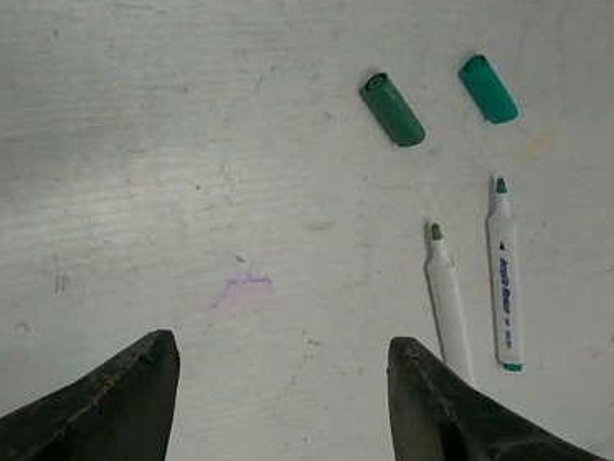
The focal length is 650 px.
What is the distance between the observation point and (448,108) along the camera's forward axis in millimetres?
278

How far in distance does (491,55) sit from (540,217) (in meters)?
0.092

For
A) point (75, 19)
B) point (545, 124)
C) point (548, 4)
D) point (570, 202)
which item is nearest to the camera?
point (75, 19)

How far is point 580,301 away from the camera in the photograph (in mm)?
368

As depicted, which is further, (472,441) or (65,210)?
(65,210)

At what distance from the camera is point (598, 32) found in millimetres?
307

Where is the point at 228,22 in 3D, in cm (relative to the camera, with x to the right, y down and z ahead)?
(-2.6, -6.9, 22.1)

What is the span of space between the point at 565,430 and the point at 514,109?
231 mm

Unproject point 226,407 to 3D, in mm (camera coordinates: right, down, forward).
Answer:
(-34, 75, 271)

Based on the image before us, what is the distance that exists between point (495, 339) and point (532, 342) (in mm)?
30

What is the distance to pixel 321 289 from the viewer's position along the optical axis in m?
0.275

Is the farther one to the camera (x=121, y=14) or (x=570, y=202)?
(x=570, y=202)

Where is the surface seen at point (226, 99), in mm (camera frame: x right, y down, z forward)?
(-28, -45, 229)

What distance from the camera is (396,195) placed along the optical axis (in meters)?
0.279

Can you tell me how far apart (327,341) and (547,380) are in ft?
0.546

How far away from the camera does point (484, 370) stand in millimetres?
346

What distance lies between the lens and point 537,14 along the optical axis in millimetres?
285

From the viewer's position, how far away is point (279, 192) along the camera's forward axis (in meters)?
0.251

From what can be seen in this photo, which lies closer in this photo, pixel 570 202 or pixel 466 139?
pixel 466 139

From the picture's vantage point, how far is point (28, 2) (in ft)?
0.627

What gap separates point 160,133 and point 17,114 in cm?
4.5

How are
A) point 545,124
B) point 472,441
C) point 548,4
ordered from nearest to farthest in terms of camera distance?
point 472,441
point 548,4
point 545,124

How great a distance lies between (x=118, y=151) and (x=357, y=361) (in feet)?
0.482
